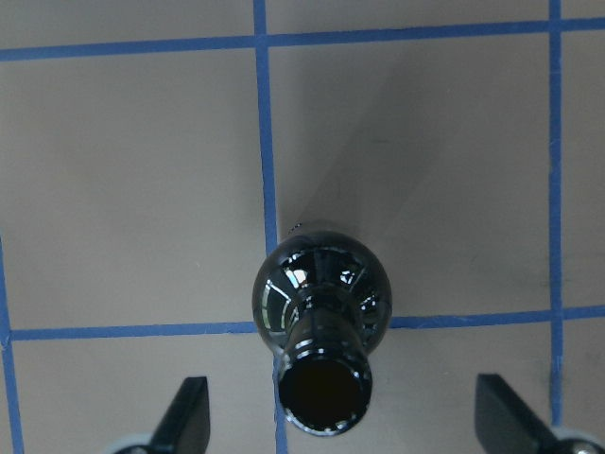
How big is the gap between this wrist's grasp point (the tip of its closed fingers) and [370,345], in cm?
6.8

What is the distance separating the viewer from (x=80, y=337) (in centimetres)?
38.3

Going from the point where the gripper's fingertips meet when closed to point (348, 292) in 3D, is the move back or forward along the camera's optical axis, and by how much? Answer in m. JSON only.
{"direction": "forward", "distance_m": 0.037}

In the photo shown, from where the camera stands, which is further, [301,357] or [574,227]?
[574,227]

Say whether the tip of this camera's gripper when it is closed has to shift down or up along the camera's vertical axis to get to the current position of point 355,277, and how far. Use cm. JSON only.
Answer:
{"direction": "up", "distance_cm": 3.3}

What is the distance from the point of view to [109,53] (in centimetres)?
36.0

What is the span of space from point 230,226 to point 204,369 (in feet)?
0.42

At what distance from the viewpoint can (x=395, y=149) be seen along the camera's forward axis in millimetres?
366

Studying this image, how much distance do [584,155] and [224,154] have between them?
0.990ft

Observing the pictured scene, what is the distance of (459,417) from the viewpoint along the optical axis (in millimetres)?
386

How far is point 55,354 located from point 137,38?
28.1 cm

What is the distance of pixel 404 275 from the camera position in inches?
14.78

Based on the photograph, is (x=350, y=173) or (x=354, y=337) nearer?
(x=354, y=337)

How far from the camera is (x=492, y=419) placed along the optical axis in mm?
133

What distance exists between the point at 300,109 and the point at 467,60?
0.14 metres

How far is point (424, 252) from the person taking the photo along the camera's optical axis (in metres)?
0.37

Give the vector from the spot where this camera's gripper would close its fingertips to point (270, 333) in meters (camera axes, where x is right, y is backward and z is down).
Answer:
(-0.031, -0.069, -0.002)

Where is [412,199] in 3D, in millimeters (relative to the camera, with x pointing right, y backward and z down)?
(90, -369, -23)

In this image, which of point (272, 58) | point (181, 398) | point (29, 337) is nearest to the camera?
point (181, 398)

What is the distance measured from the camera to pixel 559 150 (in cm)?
36.5

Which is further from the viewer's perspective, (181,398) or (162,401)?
(162,401)

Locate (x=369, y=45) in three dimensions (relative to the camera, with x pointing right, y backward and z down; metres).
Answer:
(0.051, -0.358, -0.148)

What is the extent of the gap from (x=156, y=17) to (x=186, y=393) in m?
0.33

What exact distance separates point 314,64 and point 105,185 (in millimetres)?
203

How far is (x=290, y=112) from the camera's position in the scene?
1.194 feet

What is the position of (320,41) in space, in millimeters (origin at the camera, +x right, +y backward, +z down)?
(12, -358, -152)

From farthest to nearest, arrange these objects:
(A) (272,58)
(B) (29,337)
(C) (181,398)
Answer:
(B) (29,337)
(A) (272,58)
(C) (181,398)
